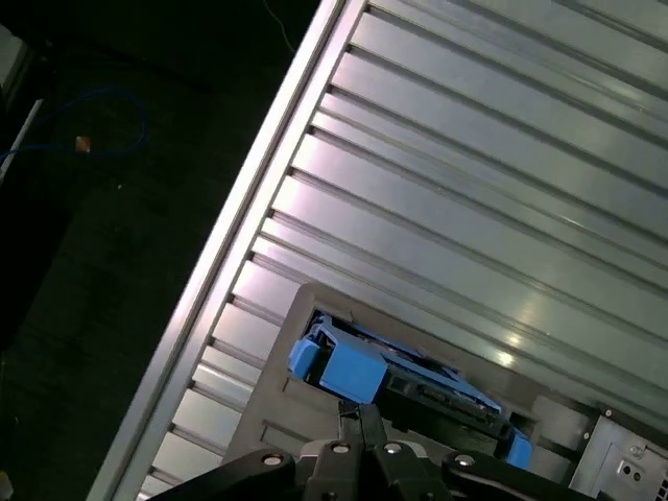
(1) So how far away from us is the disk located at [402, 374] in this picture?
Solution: approx. 7.7 inches
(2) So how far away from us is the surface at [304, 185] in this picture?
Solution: approx. 13.9 inches
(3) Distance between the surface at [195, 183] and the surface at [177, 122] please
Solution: approx. 7.3 inches
